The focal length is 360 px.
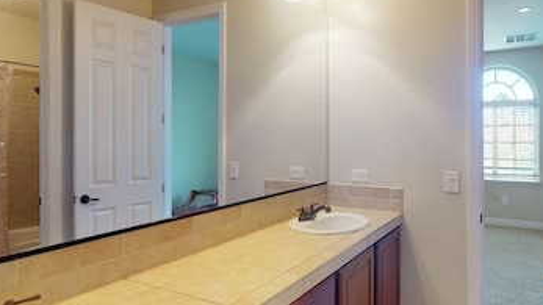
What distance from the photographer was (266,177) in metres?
2.10

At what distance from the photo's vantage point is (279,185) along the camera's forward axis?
216cm

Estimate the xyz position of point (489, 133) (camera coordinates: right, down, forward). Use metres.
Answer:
(3.41, -0.29, 5.09)

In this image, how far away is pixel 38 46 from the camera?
1.18 meters

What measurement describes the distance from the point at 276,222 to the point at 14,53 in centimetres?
133

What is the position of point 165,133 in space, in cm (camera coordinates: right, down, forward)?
(-41, -8, 159)

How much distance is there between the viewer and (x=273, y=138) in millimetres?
2167

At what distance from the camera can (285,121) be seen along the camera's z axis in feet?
7.35

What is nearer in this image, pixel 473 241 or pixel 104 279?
pixel 104 279

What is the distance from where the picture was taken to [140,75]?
4.88ft

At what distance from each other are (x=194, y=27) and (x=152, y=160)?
2.05 ft

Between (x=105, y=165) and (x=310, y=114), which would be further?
(x=310, y=114)

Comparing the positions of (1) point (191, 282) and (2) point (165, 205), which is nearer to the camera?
(1) point (191, 282)

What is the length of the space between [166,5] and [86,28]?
0.35 metres

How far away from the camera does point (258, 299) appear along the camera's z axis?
110 cm

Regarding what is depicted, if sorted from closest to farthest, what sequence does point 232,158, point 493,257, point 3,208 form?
point 3,208 < point 232,158 < point 493,257

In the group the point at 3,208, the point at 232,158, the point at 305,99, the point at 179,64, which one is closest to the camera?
the point at 3,208

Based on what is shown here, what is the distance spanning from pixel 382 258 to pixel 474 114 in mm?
951

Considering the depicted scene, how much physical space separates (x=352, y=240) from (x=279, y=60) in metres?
1.21

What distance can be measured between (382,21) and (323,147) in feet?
2.95

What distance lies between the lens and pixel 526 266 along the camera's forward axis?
10.9 ft

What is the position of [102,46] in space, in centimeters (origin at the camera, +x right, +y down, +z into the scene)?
(-55, -37, 135)

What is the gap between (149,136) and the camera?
151cm
